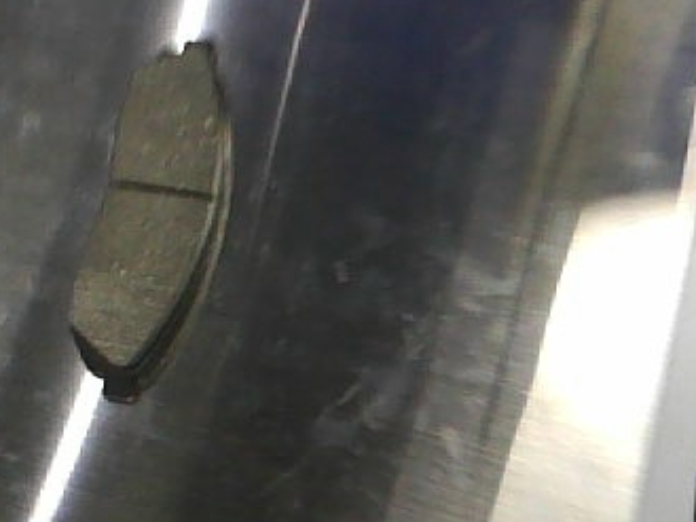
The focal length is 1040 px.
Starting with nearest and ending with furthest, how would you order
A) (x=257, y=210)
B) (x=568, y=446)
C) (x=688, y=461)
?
(x=568, y=446) < (x=257, y=210) < (x=688, y=461)

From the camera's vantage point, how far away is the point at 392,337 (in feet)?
1.019

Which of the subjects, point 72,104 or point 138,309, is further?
point 72,104

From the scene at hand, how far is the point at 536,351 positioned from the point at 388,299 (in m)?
0.046

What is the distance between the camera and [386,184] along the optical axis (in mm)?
324

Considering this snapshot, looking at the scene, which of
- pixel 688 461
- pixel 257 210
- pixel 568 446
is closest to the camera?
pixel 568 446

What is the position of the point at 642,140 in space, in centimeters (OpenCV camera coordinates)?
(9.2, -3.8, 32.6)

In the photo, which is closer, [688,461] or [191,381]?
[191,381]

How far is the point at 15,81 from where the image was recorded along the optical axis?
337 mm

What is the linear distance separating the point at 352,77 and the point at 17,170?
0.361ft

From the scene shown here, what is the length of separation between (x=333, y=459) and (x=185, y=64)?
0.128m

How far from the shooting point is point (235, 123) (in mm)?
330

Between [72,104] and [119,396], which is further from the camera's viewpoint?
[72,104]

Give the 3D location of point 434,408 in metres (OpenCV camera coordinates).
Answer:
(0.025, 0.043, 0.305)

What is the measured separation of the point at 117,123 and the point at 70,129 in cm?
2.2

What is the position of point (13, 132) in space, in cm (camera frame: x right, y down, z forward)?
(-10.7, -4.1, 33.2)

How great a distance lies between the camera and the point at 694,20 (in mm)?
337

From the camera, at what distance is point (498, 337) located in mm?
310

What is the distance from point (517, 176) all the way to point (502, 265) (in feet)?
0.096

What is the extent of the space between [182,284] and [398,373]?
68 millimetres

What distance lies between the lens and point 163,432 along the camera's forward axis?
30.5 cm

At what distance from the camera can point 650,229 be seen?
1.044 feet

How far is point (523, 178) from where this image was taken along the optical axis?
1.059ft
